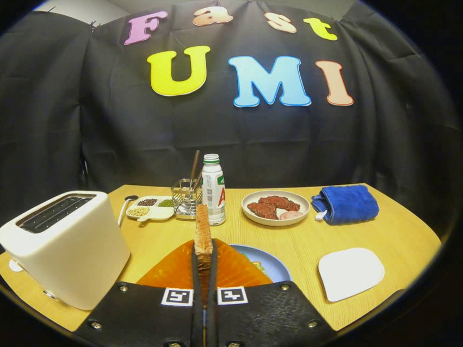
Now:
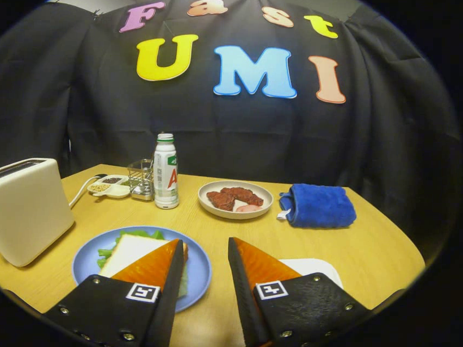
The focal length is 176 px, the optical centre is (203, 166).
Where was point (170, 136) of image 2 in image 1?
[216, 157]
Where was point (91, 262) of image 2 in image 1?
hidden
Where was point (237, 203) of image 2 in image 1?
[278, 211]
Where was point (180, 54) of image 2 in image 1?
[195, 67]
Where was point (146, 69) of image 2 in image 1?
[162, 84]
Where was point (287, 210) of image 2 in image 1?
[323, 212]
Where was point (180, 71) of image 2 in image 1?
[198, 85]
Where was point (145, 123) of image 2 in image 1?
[168, 140]
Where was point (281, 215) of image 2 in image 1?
[318, 216]
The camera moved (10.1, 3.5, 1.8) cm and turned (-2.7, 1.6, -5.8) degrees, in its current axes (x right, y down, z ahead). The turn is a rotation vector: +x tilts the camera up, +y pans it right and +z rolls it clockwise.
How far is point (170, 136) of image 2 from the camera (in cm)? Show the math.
Same point in image 1: (216, 157)
Lens distortion: too large to triangulate
Depth by eye ≈ 40.8 cm
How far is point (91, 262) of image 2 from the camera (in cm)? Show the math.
Same point in image 1: hidden, so can't triangulate
Depth by eye ≈ 18.7 cm
